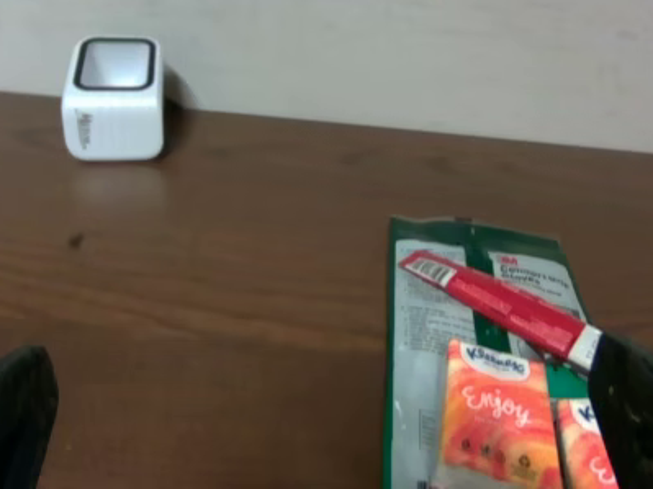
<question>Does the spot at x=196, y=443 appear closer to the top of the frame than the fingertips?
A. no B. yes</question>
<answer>A</answer>
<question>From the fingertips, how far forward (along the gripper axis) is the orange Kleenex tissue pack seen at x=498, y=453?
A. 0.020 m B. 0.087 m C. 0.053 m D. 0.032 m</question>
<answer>B</answer>
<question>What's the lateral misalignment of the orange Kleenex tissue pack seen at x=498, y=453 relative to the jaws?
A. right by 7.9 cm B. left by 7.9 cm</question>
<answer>A</answer>
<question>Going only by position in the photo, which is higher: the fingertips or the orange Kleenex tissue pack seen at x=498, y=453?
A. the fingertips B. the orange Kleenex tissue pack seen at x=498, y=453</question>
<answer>A</answer>
